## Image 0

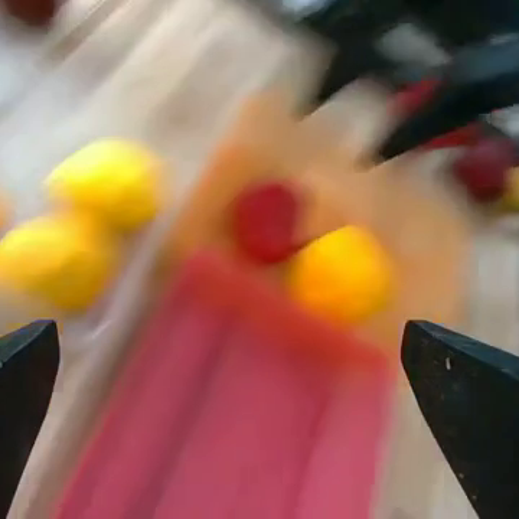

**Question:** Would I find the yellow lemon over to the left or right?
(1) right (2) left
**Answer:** 2

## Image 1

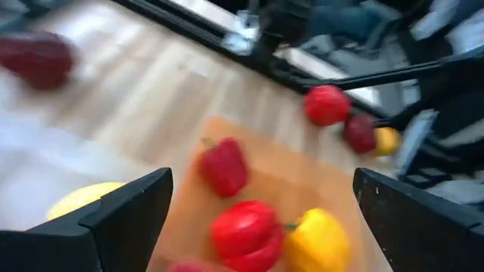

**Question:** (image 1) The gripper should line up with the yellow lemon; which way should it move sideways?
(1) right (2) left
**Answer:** 2

